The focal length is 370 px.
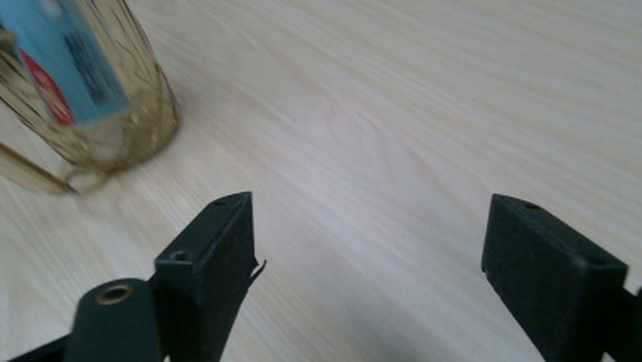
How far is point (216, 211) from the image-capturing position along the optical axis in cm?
8.9

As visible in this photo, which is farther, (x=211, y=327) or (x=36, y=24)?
(x=36, y=24)

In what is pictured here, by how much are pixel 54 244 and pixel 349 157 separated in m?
0.160

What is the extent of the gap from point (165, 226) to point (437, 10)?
0.810 ft

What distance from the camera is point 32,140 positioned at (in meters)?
0.240

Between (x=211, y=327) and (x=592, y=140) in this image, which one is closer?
(x=211, y=327)

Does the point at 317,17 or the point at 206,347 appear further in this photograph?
the point at 317,17

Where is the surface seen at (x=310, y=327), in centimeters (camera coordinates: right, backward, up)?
(-0.4, -15.3, -6.2)

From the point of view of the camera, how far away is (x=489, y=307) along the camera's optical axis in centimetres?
14.9

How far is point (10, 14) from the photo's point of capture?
0.147 meters

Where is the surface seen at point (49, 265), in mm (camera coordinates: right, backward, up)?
(-134, -184, -42)

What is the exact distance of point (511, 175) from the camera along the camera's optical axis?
186mm

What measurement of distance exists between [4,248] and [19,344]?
58 millimetres

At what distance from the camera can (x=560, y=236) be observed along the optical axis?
2.93 inches

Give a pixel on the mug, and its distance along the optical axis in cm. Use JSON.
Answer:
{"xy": [86, 113], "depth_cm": 18.3}

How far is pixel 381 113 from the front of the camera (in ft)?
0.726

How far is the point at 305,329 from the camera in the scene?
6.00 inches

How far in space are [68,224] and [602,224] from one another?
0.267 meters
